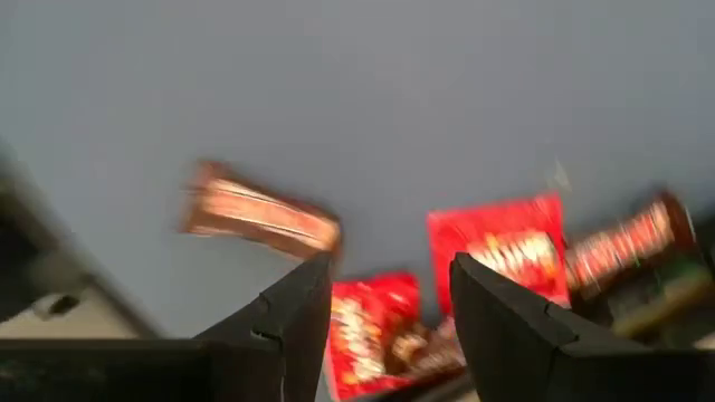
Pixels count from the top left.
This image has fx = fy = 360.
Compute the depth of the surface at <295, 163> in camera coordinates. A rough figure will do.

That's 23 centimetres.

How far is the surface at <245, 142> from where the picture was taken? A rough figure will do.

Approximately 22 centimetres.

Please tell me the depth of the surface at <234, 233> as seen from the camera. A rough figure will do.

Its depth is about 21 centimetres.

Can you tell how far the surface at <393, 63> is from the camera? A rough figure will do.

Estimated at 21 centimetres.

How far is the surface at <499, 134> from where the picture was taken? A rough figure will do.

About 22 centimetres.

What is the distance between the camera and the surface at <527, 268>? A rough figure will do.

I'd say 23 centimetres.

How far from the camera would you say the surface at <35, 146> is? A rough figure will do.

I'd say 22 centimetres.

